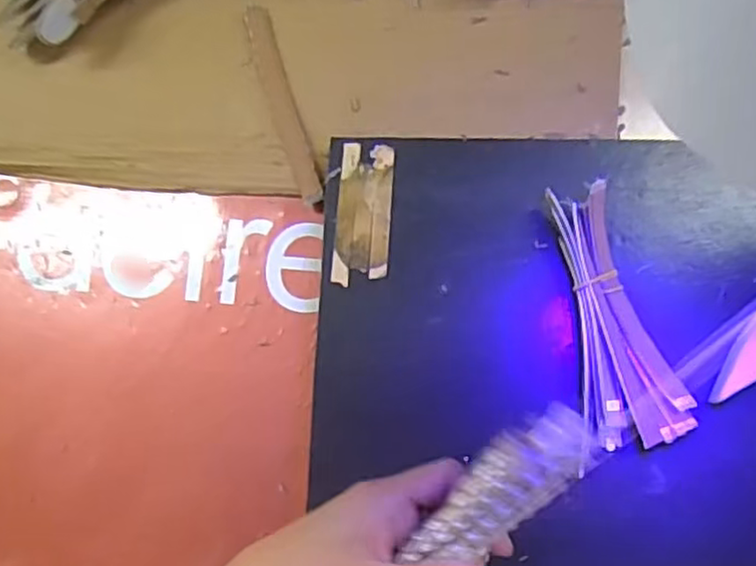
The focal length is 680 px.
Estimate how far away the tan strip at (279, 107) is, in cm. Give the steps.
Edge pixels: (249, 5), (317, 209)
Actual span ≈ 13.3 cm
Span in pixels = √((317 - 249)² + (209 - 5)²) = 215 px
Distance = focal length · actual span / span in pixels = 680 · 13.3 / 215 = 42.1 cm
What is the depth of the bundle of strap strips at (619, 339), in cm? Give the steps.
Edge pixels: (550, 189), (655, 447)
Actual span ≈ 14.7 cm
Span in pixels = √((655 - 550)² + (447 - 189)²) = 279 px
Distance = focal length · actual span / span in pixels = 680 · 14.7 / 279 = 35.8 cm
